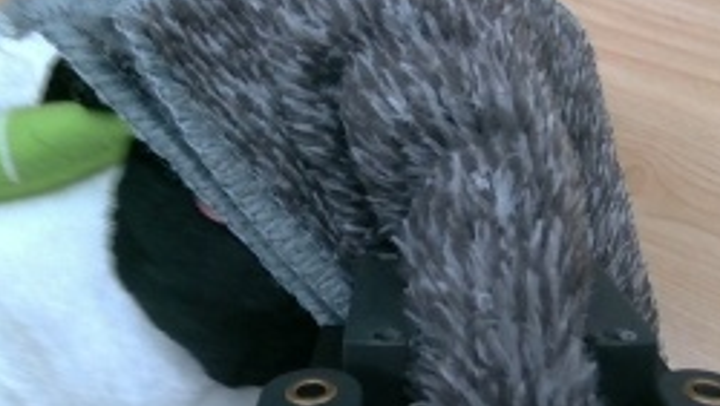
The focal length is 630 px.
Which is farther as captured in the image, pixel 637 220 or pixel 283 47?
pixel 637 220

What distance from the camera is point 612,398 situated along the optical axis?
72 millimetres

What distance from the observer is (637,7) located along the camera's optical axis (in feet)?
0.853

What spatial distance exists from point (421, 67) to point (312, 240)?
0.033m

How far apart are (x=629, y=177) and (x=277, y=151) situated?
153mm

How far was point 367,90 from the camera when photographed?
0.097 metres

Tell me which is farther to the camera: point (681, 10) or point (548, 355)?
point (681, 10)

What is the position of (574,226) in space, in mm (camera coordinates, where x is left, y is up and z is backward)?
(-30, -3, -84)

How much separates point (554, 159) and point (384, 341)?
3.6cm

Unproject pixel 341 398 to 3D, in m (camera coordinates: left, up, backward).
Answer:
(0.002, -0.022, -0.069)

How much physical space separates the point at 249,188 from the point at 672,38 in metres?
0.211

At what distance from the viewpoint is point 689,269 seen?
0.191 metres

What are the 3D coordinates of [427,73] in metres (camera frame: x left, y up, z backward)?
(-0.011, 0.020, -0.097)

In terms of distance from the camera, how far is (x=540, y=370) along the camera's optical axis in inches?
2.80

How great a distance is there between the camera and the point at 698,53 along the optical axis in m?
0.239

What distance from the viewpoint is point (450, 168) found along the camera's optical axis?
0.088 meters

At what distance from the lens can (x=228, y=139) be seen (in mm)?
109

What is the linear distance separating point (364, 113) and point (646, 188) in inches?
6.02

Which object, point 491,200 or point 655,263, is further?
point 655,263

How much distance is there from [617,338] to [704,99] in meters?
0.188

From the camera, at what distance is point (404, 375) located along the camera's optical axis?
0.076 m

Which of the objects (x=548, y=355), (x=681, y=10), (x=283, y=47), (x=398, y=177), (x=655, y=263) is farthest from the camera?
(x=681, y=10)

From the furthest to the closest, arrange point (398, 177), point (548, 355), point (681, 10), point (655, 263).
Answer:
point (681, 10) > point (655, 263) > point (398, 177) > point (548, 355)
